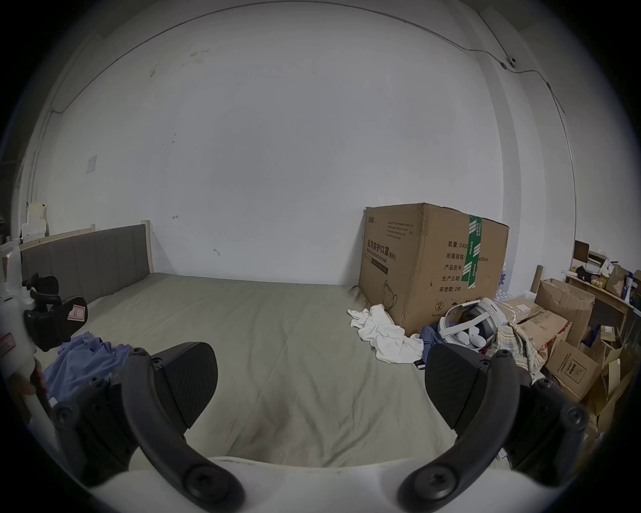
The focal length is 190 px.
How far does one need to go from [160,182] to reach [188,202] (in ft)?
1.031

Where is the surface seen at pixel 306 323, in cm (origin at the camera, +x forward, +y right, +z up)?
(71.6, -5.4, -25.9)

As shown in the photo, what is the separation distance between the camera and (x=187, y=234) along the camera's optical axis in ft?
3.466

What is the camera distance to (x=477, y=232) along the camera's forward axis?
0.555 meters

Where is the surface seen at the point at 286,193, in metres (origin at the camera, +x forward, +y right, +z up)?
(1.068, -0.199, 0.372)

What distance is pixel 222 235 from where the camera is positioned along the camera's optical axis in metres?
1.084

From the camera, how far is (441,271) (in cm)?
57.0

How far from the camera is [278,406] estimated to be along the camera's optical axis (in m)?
0.335

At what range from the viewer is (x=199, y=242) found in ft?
3.533

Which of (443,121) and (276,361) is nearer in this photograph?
(276,361)

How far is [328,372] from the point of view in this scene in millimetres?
458

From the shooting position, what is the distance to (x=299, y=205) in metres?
1.090

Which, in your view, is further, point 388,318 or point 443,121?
point 443,121

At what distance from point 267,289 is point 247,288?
11.4 centimetres

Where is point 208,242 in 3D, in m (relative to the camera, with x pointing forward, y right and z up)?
(1.083, -0.715, 0.095)

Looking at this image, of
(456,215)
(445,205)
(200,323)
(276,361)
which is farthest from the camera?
(445,205)

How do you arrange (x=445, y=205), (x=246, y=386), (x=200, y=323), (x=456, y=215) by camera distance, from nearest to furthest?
(x=246, y=386) < (x=456, y=215) < (x=200, y=323) < (x=445, y=205)

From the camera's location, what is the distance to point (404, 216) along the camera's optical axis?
652mm

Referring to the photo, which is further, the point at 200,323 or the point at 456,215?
the point at 200,323

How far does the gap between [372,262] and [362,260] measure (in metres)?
0.165

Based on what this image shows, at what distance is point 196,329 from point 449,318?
94.8cm

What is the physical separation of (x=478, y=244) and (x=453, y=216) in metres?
0.181

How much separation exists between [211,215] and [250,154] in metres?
0.448
